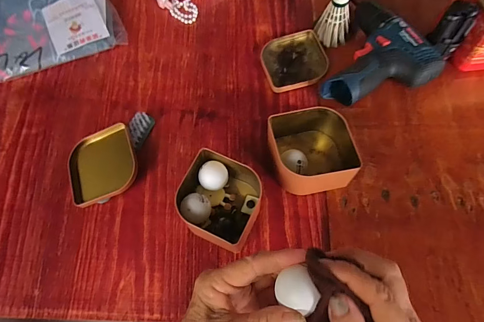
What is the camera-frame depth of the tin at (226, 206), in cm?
40.3
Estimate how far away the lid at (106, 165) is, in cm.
44.4
